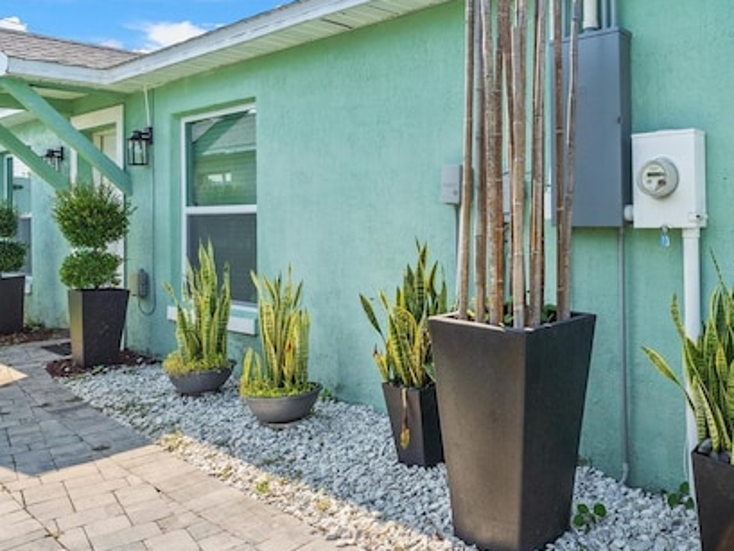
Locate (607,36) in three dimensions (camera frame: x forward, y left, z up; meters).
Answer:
(3.22, -1.18, 1.18)

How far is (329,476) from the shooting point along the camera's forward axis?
3601mm

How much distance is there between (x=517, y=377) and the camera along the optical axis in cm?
258

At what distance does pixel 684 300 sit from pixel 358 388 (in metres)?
2.37

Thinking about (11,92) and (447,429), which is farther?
(11,92)

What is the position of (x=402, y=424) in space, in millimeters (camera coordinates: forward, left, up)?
(3699, -192, -818)

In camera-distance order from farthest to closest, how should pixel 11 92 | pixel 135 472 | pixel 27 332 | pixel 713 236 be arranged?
pixel 27 332
pixel 11 92
pixel 135 472
pixel 713 236

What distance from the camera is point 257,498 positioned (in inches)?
133

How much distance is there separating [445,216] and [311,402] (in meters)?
1.56

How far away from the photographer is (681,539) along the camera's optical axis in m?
2.90

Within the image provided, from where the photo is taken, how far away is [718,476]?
246cm

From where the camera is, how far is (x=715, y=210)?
3116 millimetres

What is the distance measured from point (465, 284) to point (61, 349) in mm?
5939

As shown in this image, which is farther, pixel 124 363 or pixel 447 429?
pixel 124 363

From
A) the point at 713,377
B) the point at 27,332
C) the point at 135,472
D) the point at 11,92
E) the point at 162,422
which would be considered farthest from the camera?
the point at 27,332

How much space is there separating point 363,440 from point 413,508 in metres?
0.95

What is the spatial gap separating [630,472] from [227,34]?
4112mm

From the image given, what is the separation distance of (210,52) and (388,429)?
10.9 feet

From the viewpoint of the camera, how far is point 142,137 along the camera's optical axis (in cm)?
656

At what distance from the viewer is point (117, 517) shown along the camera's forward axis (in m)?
3.16

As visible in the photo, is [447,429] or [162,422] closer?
[447,429]

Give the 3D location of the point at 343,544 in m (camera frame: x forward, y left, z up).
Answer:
(2.90, 0.11, -1.15)

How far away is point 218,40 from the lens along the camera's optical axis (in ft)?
16.8
